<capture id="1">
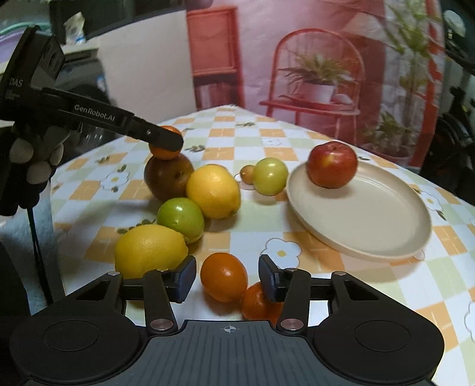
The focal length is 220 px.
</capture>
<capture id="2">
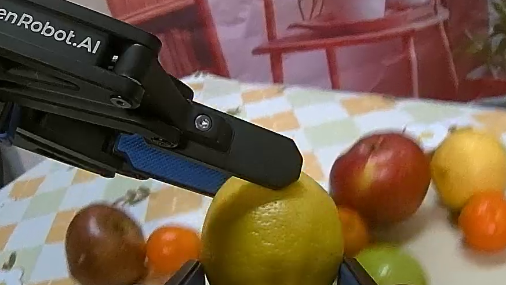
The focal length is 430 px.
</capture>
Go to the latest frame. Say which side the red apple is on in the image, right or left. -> right
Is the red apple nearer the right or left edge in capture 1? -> right
